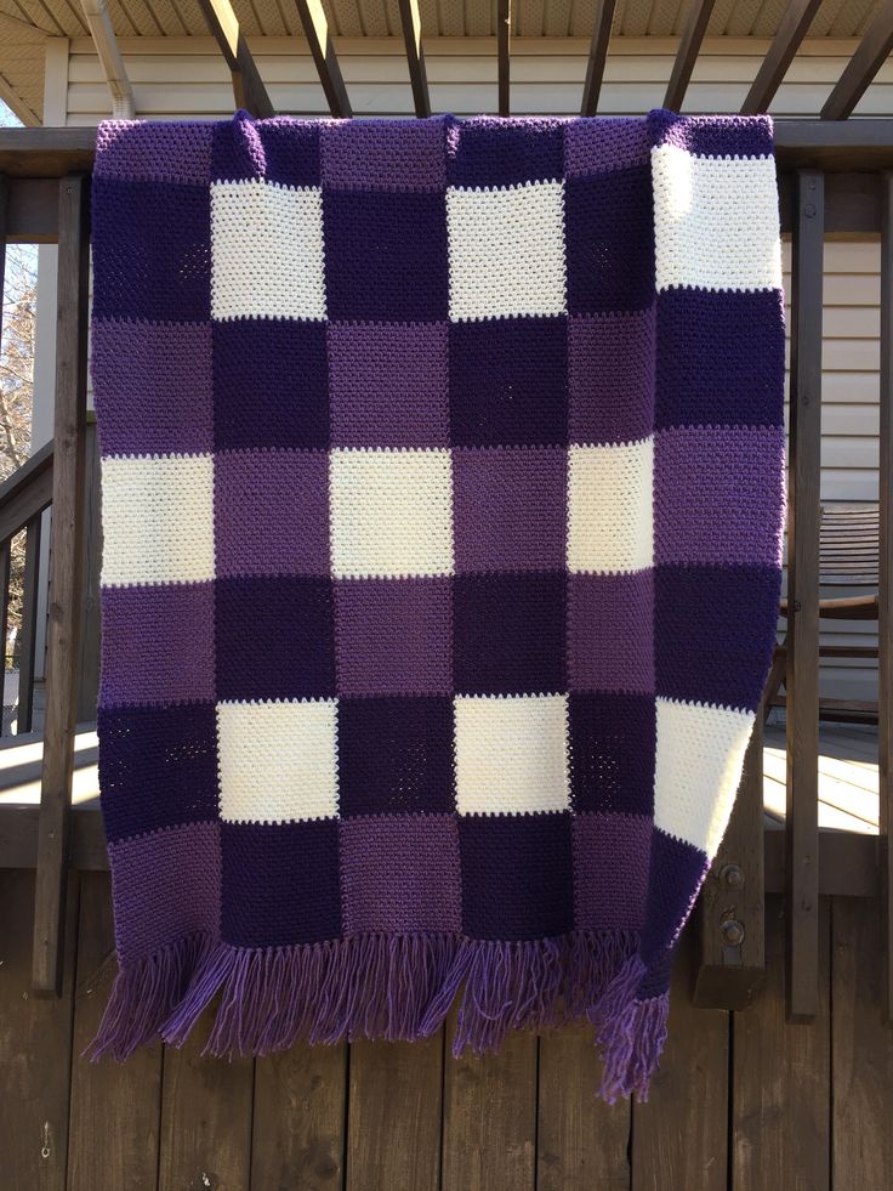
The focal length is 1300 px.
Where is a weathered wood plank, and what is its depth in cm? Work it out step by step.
Location: (803, 595)
Edges: (803, 1014), (809, 170)
Apparent size = sqrt((809 - 803)**2 + (1014 - 170)**2) = 844 px
True size ~ 107.3 cm
Depth = focal length * true size / apparent size = 1300 * 107.3 / 844 = 165.3 cm
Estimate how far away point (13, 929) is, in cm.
178.7
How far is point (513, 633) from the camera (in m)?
1.636
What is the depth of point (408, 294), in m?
1.633
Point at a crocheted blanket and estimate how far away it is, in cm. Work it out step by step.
Location: (427, 563)
Edges: (384, 1037), (478, 119)
Apparent size = sqrt((478 - 384)**2 + (1037 - 119)**2) = 923 px
True size ~ 115.3 cm
Depth = focal length * true size / apparent size = 1300 * 115.3 / 923 = 162.4 cm
